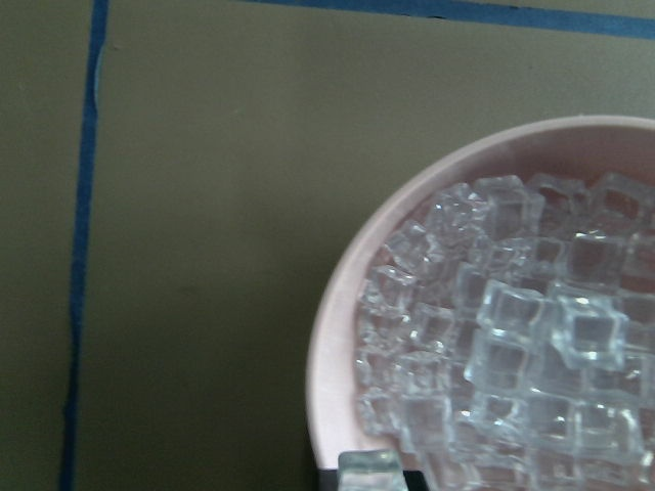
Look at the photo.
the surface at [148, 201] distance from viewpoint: 28.3 cm
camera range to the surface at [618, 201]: 20.5 cm
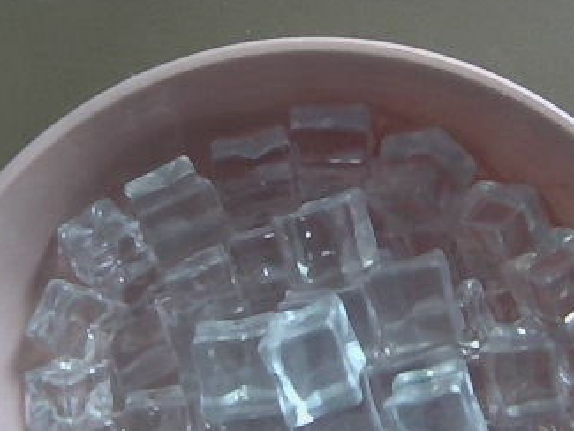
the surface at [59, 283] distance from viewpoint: 23.8 cm
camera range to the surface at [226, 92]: 20.9 cm
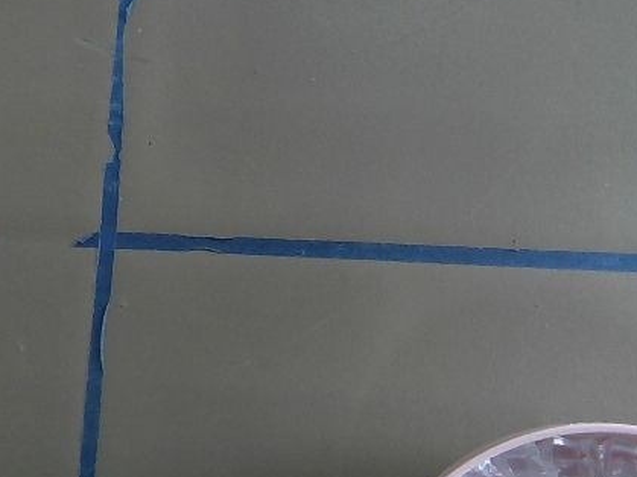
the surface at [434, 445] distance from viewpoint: 38.7 cm
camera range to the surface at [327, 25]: 40.6 cm
